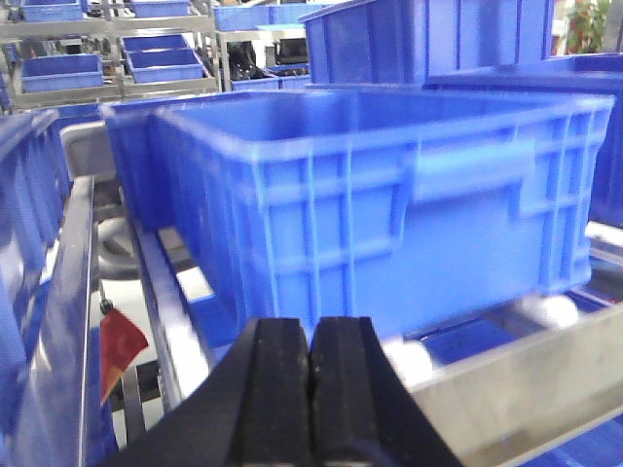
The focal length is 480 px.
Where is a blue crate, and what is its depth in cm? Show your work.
Location: (362, 41)
Endpoints: (308, 41), (550, 41)
Apparent size = 550 - 308 = 242 px
Physical size ≈ 53.2 cm
Depth = focal length * physical size / apparent size = 480 * 53.2 / 242 = 105.5 cm
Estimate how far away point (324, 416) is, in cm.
8.0
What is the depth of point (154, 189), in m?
0.667
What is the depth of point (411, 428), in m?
0.076
